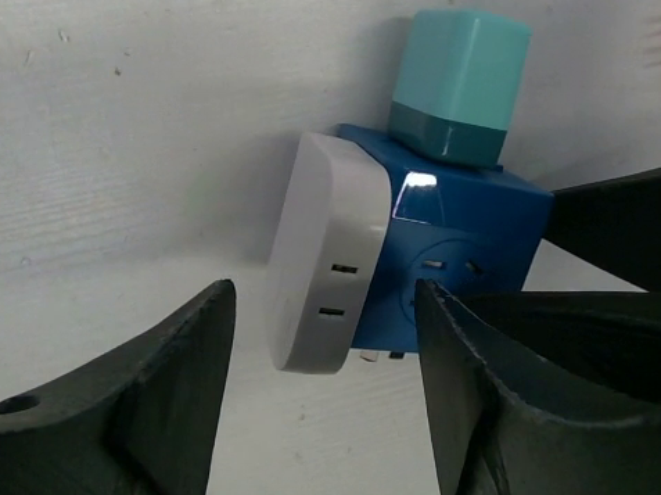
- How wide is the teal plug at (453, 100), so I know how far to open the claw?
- ~39mm.
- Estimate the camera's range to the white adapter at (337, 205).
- ~137mm.
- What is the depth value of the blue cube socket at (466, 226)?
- ~158mm.
